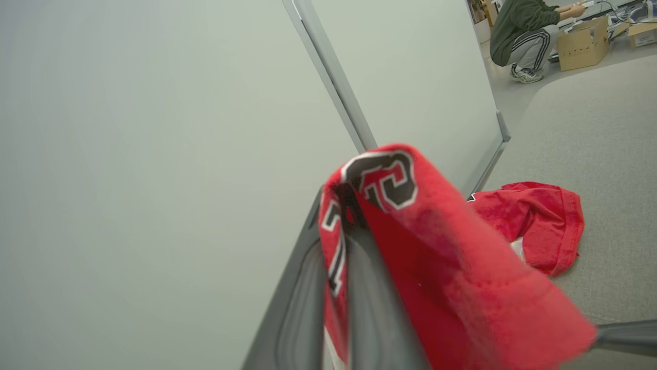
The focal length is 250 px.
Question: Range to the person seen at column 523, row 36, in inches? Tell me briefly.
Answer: Approximately 72.8 inches.

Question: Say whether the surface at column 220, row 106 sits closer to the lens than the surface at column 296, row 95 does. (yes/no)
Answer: yes

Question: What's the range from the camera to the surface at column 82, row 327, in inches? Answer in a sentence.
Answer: I'd estimate 13.0 inches.

